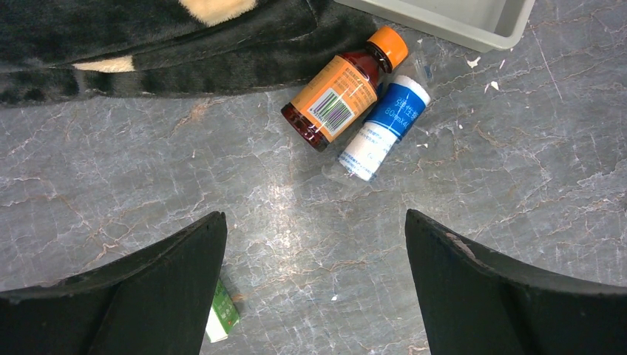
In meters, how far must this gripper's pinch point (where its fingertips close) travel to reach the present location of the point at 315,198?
0.124

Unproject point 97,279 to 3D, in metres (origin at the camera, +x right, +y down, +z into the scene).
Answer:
(-0.052, 0.024, 0.075)

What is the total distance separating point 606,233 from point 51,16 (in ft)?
1.388

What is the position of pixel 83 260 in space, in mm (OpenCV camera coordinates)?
(-217, 76, 292)

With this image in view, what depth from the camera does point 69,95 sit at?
10.74 inches

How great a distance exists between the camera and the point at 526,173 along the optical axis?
260 millimetres

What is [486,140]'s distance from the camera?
10.23 inches

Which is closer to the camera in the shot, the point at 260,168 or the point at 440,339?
the point at 440,339

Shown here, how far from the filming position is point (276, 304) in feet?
0.926

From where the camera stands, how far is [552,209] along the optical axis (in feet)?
0.854

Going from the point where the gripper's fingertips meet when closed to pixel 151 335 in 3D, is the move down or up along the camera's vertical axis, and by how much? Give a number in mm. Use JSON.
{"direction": "down", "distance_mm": 22}

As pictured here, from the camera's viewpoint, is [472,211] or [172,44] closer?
[172,44]

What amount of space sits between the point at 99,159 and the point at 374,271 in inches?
10.34

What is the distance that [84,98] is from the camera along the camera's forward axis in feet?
0.902

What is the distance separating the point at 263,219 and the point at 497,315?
22.3cm

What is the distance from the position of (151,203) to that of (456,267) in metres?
0.267

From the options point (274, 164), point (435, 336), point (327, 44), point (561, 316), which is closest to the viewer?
point (561, 316)

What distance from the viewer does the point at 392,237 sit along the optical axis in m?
0.271

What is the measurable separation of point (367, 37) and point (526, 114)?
0.466 feet

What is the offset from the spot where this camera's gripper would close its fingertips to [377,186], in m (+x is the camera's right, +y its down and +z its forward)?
(0.051, -0.012, 0.119)

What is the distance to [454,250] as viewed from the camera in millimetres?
96

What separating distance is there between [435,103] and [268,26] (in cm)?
14.6

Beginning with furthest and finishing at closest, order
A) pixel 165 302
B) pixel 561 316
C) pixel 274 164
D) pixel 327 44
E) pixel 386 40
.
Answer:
pixel 274 164, pixel 327 44, pixel 386 40, pixel 165 302, pixel 561 316

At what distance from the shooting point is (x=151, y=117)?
0.277 meters

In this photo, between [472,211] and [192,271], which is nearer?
[192,271]

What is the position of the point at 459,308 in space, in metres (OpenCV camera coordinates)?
(0.041, 0.038, 0.092)

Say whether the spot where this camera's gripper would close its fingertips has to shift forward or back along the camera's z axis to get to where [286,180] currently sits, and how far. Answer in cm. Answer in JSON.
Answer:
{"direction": "forward", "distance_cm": 12.4}
